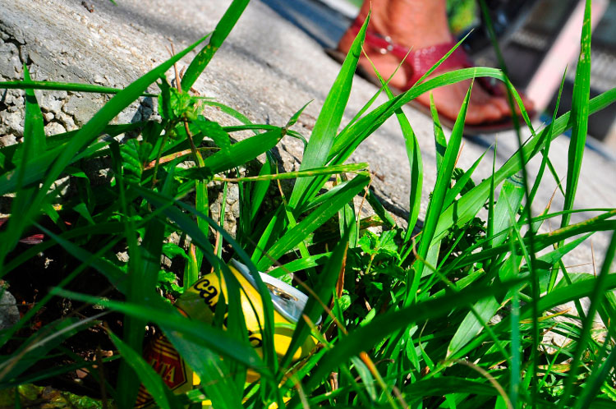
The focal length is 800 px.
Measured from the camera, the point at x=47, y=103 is 43.3 cm away.
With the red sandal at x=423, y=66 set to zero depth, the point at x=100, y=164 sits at -49.5 cm.
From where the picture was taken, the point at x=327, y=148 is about 43.7 cm away.
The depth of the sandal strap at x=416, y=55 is 94.0 cm.
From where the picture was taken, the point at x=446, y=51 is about 98.3 cm away.
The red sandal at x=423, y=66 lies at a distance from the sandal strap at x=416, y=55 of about 1.9 cm.
